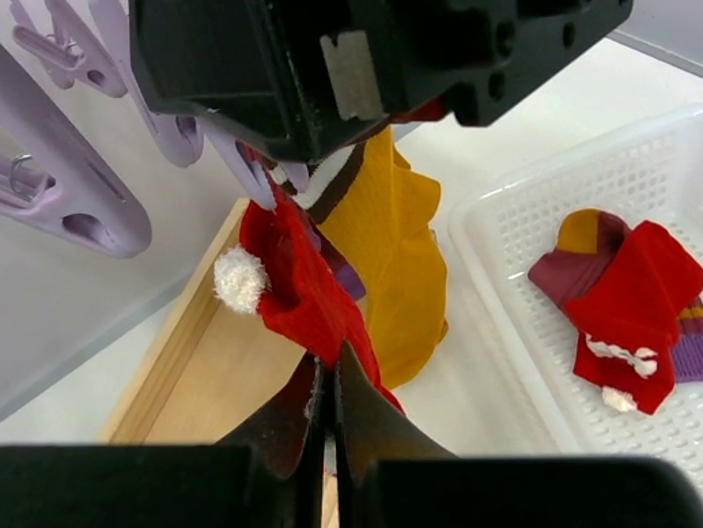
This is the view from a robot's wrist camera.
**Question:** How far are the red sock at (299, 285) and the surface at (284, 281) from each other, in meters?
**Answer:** 0.007 meters.

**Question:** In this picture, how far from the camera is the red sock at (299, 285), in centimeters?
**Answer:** 13.5 centimeters.

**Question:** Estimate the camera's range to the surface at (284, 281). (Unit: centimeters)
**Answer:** 13.9 centimeters.

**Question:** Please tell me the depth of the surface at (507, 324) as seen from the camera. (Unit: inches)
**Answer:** 15.6 inches.

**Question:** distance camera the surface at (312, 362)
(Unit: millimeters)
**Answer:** 127 millimeters.

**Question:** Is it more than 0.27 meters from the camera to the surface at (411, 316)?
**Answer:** Yes.

